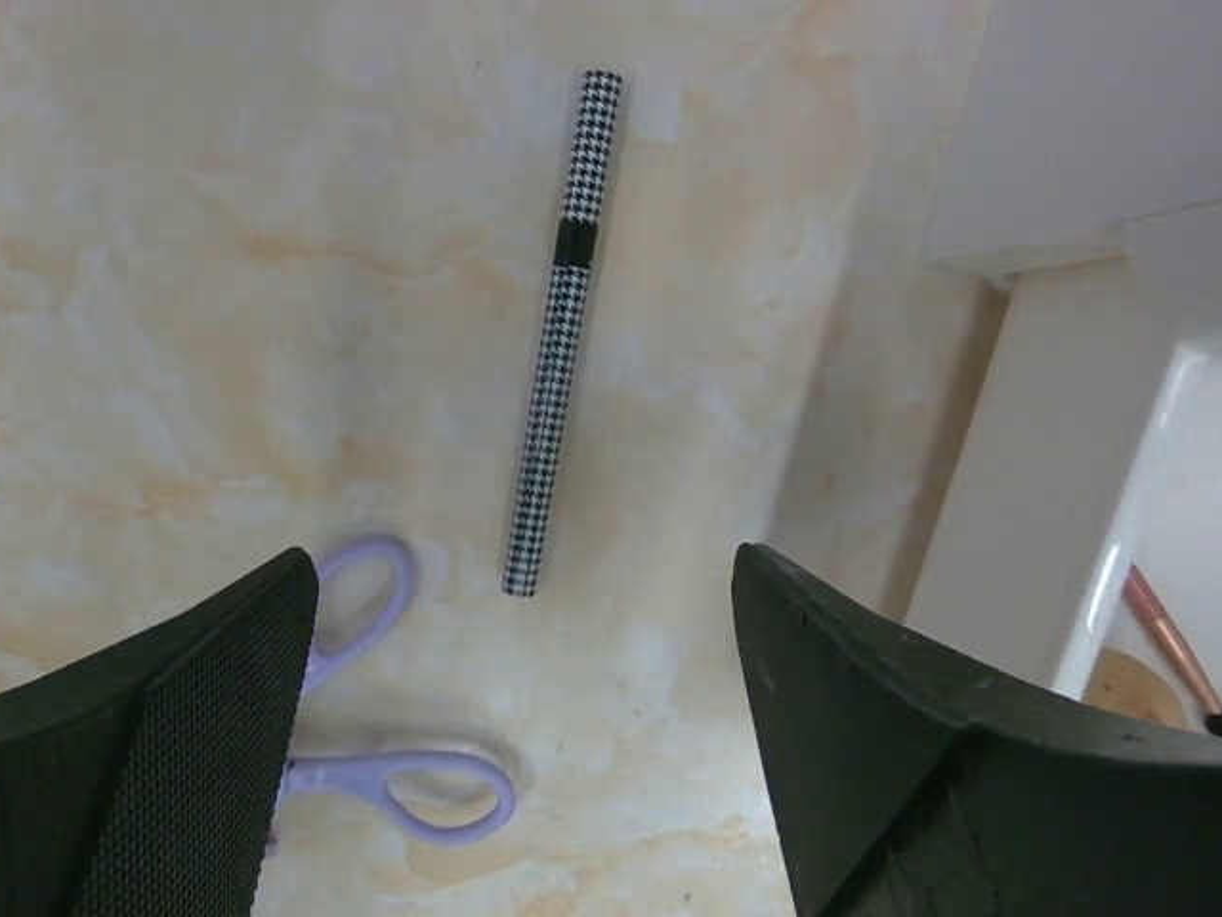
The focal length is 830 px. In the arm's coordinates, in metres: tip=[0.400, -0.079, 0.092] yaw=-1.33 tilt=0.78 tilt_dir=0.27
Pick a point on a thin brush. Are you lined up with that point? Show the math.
Thin brush: pixel (1192, 669)
Spot straight below the gripper: (532, 511)
Error right in the picture: about 0.165 m
Error up in the picture: about -0.037 m
Picture right, in the arm's axes = (cos(yaw), sin(yaw)) = (cos(-1.33), sin(-1.33)) = (0.238, -0.971)
Picture up, in the arm's axes = (-sin(yaw), cos(yaw)) = (0.971, 0.238)
Move = error right * picture right + error up * picture up = 0.165 * (0.238, -0.971) + (-0.037) * (0.971, 0.238) = (0.003, -0.169) m
New position = tip + move = (0.400, -0.079) + (0.003, -0.169) = (0.403, -0.248) m
Distance to move = sqrt(0.003^2 + (-0.169)^2) = 0.169 m
Lined up (within 0.02 m)? 0.169 >= 0.02, so no
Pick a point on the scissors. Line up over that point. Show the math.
Scissors: pixel (356, 774)
Spot straight below the gripper: (532, 511)
Error right in the picture: about -0.048 m
Error up in the picture: about -0.075 m
Picture right, in the arm's axes = (cos(yaw), sin(yaw)) = (cos(-1.33), sin(-1.33)) = (0.238, -0.971)
Picture up, in the arm's axes = (-sin(yaw), cos(yaw)) = (0.971, 0.238)
Move = error right * picture right + error up * picture up = -0.048 * (0.238, -0.971) + (-0.075) * (0.971, 0.238) = (-0.084, 0.029) m
New position = tip + move = (0.400, -0.079) + (-0.084, 0.029) = (0.316, -0.050) m
Distance to move = sqrt((-0.084)^2 + 0.029^2) = 0.089 m
Lined up before moving (within 0.02 m)? 0.089 >= 0.02, so no
